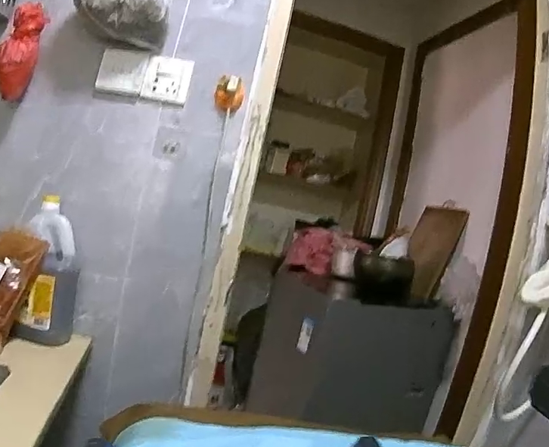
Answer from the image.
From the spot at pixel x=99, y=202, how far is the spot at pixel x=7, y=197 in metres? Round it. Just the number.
0.2
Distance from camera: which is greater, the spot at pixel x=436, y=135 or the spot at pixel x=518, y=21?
spot at pixel x=436, y=135
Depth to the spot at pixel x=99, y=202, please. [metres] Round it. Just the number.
0.8
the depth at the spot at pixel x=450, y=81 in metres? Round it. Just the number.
1.9
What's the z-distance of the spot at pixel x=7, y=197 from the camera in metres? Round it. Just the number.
0.8
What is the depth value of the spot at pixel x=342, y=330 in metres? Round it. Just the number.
1.3
